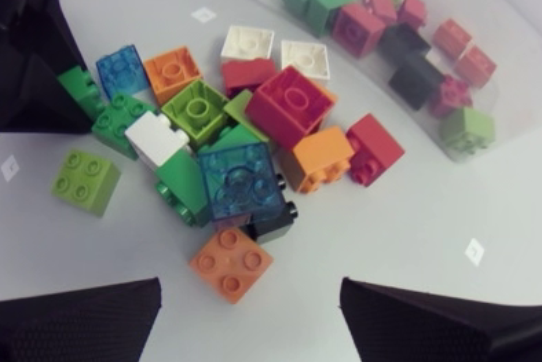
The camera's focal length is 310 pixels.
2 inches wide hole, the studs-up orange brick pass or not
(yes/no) yes
